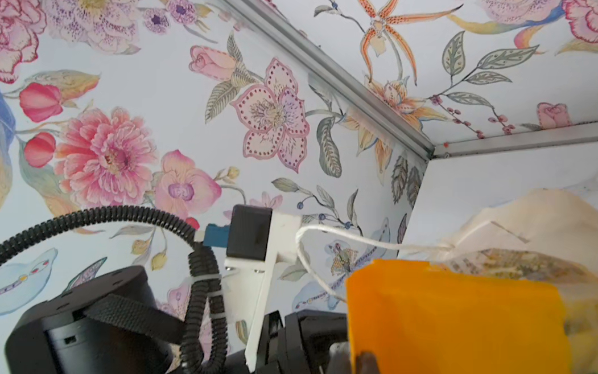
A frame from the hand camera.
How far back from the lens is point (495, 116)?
58.8 cm from the camera.

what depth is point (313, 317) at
27.3 cm from the camera.

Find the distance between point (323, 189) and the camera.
Approximately 69.3 cm.

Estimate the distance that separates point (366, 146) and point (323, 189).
Close to 12.4 cm.

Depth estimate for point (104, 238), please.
Roughly 55.4 cm from the viewpoint.

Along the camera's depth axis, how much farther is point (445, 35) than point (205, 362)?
Around 23.2 cm deeper.

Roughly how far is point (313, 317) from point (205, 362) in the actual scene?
About 7.2 cm apart.

